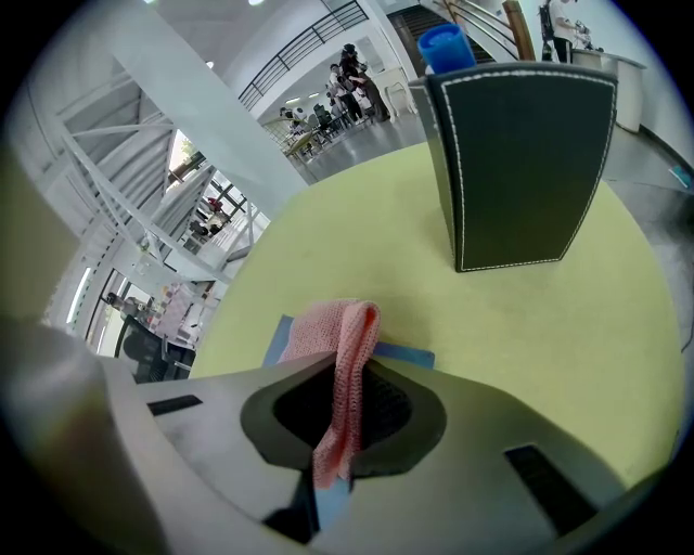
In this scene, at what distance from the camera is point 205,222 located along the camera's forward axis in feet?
13.76

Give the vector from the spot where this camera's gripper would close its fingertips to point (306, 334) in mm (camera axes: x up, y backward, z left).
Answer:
(5, -15, 26)

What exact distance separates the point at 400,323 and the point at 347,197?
0.22 meters

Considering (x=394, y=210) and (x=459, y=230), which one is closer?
(x=459, y=230)

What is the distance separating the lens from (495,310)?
3.26 inches

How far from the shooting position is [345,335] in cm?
9.5

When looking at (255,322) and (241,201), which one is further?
(241,201)

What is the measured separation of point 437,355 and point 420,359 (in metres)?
0.02

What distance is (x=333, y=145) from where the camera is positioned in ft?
8.88

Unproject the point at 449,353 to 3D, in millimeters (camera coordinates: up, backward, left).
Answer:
(-50, -86, -62)

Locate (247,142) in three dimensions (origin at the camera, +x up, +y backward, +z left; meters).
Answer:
(0.656, -0.616, 0.508)

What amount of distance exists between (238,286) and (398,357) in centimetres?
33.1

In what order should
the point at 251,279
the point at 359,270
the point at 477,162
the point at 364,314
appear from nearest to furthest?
1. the point at 477,162
2. the point at 364,314
3. the point at 359,270
4. the point at 251,279

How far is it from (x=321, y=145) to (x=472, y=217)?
14.271ft

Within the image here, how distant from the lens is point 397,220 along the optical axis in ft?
0.56

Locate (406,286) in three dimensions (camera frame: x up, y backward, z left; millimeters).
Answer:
(-11, -126, -45)

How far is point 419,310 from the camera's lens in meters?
0.11

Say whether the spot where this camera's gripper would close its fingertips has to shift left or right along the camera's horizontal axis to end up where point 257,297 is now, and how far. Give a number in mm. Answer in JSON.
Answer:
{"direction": "left", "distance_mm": 135}

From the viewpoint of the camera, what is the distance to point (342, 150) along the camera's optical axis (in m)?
2.16

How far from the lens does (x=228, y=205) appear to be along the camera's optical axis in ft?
14.02

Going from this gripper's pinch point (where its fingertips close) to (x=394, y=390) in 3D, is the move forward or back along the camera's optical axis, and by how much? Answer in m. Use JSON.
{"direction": "back", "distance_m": 0.042}

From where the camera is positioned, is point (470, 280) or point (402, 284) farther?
point (402, 284)

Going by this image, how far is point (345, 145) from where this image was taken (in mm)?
2233

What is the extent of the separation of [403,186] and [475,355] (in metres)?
0.20

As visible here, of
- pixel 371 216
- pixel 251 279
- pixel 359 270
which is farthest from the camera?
pixel 251 279

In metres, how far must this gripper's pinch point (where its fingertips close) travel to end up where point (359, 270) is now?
0.08

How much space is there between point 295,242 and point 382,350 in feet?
0.73
